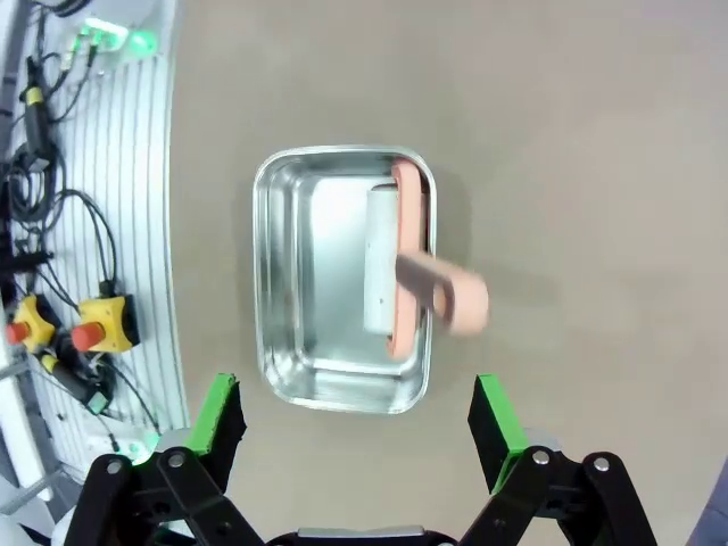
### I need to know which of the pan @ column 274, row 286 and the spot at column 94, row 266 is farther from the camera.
the spot at column 94, row 266

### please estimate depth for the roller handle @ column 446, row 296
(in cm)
16.9 cm

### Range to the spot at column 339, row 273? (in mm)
337 mm

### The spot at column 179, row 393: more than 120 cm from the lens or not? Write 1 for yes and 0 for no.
0

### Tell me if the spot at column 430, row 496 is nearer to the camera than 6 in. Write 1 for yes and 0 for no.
0

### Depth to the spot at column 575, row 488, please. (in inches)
3.3 in

